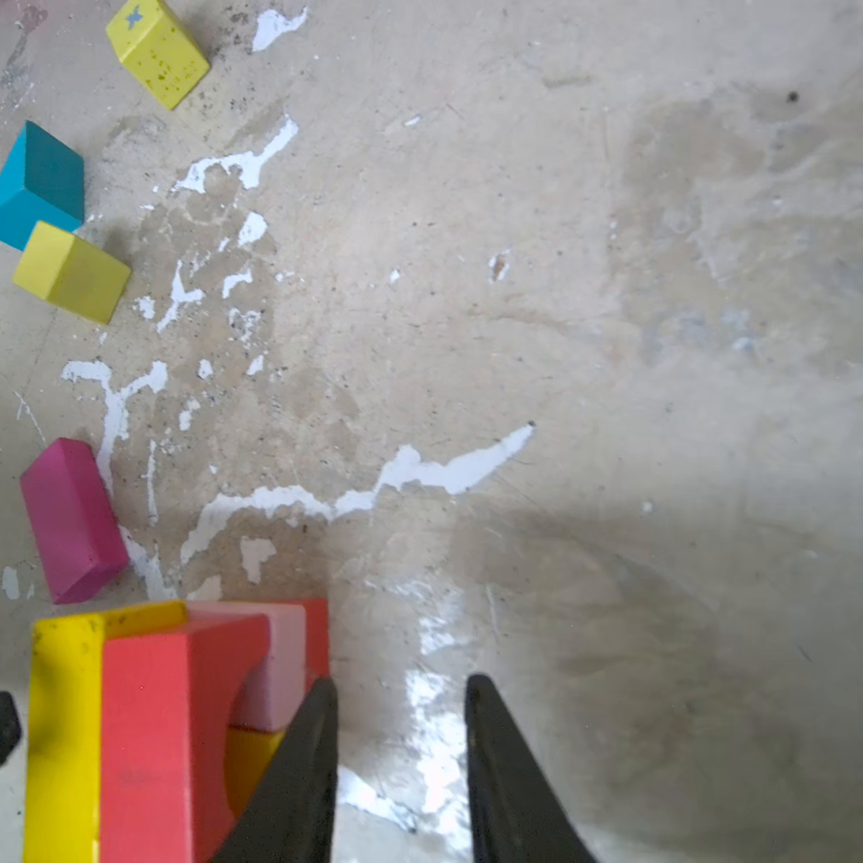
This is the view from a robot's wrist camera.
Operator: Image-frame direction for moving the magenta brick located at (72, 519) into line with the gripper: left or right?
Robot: right
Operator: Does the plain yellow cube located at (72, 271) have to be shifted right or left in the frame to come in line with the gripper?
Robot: right
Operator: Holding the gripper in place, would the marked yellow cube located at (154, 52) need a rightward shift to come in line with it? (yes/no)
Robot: Yes
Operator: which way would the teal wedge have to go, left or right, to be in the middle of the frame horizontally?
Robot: right
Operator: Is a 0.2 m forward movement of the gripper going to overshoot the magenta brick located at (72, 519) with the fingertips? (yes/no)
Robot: Yes
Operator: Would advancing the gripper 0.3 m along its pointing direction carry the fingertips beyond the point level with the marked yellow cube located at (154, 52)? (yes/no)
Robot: Yes
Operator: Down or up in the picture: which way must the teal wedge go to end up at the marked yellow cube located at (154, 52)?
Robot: up
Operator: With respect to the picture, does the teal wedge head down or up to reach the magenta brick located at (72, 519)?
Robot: down
